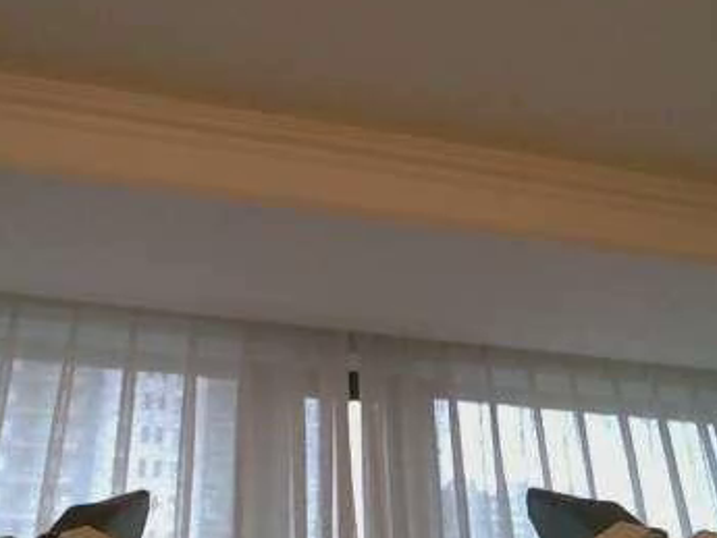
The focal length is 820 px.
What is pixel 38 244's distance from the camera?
2054 millimetres

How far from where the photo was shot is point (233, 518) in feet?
7.842

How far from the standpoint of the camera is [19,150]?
178.4cm

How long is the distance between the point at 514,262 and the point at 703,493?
4.357ft

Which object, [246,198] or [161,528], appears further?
[161,528]

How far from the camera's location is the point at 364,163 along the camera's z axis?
2.026m

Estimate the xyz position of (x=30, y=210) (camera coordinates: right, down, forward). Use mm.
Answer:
(-790, -140, 1915)

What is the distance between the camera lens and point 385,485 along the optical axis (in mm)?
2615

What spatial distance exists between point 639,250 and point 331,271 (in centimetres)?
79.6

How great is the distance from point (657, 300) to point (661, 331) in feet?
0.760

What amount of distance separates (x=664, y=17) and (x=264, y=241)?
1.025m

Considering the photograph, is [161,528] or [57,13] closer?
[57,13]

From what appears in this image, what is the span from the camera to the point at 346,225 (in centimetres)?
201.4

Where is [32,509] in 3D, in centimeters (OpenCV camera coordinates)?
(-92.8, 68.3, 221.7)

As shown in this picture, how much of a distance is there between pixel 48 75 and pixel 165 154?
316 mm

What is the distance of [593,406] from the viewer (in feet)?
9.720

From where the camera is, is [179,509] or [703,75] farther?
[179,509]

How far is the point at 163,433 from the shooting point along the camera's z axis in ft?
8.025

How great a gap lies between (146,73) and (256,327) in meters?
1.084

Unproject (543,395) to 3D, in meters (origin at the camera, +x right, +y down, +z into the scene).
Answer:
(0.646, 0.450, 2.933)

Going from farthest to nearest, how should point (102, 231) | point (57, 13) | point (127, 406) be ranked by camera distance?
point (127, 406) → point (102, 231) → point (57, 13)

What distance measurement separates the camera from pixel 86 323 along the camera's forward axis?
254.0cm

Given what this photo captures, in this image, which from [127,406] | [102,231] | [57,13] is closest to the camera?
[57,13]
